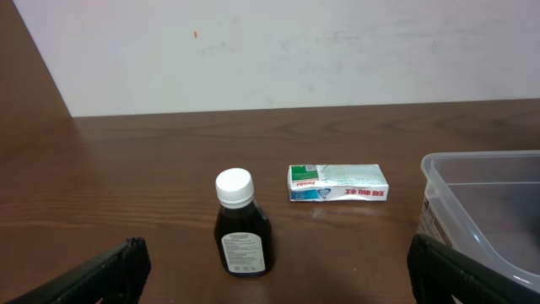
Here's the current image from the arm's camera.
> How far are the pincers' tips from the box @ <321, 182>? [m] Roughly is fine.
0.25 m
> In gripper-forward terms, how far away is the bottle @ <242, 230> from the tips? [m] Roughly is fine.
0.11 m
> Is the bottle @ <242, 230> on the gripper's right or left side?
left
